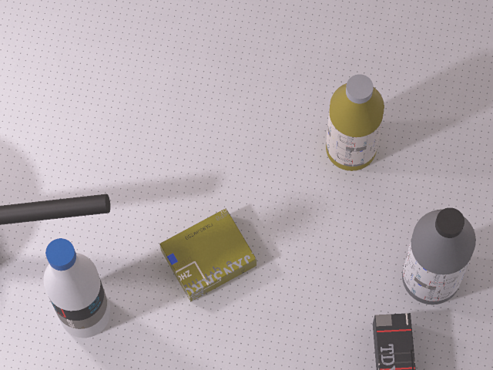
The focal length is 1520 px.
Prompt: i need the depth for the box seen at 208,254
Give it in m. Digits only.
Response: 1.78

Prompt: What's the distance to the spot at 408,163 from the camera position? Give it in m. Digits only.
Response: 1.85

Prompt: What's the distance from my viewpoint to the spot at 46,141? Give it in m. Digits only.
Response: 1.86

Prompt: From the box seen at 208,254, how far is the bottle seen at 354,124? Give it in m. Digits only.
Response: 0.23

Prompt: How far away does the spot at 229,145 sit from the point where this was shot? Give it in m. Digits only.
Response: 1.86

